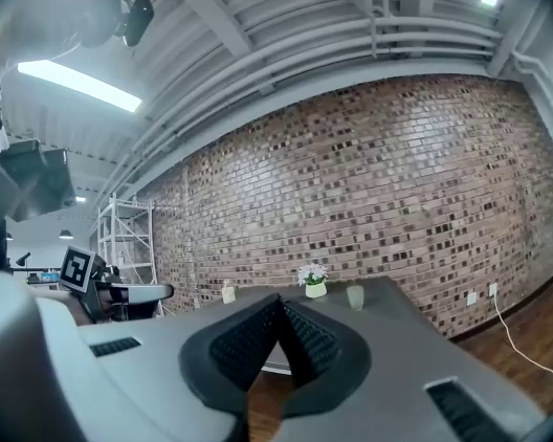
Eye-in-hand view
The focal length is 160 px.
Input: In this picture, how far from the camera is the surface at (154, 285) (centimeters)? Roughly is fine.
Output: 22 centimeters
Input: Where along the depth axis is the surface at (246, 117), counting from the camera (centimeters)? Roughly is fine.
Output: 149 centimeters
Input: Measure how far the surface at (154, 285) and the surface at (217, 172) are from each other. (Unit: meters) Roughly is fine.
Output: 1.58 meters
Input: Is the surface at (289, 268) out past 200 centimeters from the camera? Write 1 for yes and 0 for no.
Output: 0
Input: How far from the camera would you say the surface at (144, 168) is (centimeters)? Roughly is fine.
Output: 237 centimeters
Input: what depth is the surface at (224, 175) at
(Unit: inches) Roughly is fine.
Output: 61 inches
